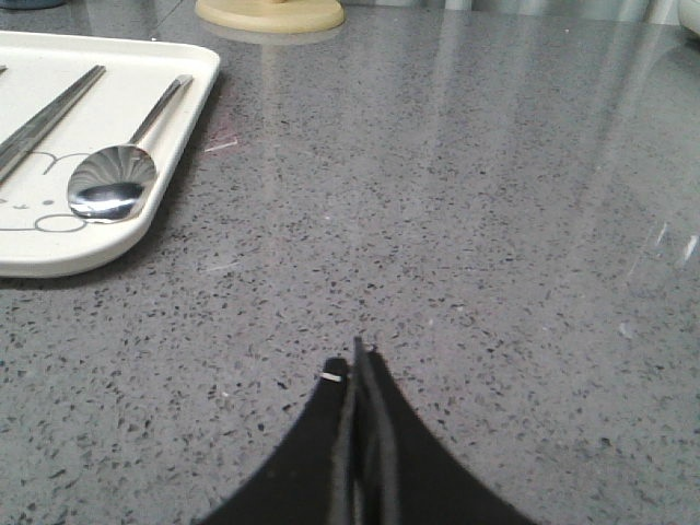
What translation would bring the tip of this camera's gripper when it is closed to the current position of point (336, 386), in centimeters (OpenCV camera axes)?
(-0.5, -0.7, -1.9)

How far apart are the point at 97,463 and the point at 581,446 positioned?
0.450ft

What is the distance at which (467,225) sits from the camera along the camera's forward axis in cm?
25.6

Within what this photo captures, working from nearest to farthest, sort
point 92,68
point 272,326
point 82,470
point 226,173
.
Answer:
point 82,470
point 272,326
point 226,173
point 92,68

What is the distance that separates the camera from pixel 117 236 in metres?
0.203

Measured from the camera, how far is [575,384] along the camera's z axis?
181 millimetres

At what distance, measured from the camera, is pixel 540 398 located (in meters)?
0.175

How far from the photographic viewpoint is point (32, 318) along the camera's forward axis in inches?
7.34

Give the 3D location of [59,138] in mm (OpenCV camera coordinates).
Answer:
(-155, -60, 294)

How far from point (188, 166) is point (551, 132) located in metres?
0.232

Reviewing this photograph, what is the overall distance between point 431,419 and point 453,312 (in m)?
0.051

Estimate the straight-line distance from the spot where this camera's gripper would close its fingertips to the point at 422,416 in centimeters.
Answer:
5.7

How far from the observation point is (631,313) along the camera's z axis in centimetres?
21.3

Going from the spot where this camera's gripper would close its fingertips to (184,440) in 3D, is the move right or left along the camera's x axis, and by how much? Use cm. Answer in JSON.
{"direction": "left", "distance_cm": 4.9}

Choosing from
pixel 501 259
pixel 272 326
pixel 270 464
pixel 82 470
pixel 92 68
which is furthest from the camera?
pixel 92 68

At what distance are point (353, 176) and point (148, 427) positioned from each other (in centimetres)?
17.0

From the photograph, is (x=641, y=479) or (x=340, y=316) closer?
(x=641, y=479)

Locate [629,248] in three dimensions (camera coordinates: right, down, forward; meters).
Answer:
(0.130, 0.000, 0.250)

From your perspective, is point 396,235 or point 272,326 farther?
point 396,235

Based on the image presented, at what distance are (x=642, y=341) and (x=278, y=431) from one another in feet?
0.450

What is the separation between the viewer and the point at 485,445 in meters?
0.159

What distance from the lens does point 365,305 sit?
0.205 metres

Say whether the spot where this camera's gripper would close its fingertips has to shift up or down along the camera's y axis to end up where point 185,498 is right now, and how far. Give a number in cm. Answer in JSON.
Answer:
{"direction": "down", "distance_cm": 3.2}

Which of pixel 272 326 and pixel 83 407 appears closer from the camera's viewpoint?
pixel 83 407

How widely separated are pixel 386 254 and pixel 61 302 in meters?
0.126

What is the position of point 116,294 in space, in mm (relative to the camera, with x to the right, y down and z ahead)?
(-85, 17, 199)

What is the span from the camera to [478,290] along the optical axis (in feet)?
0.712
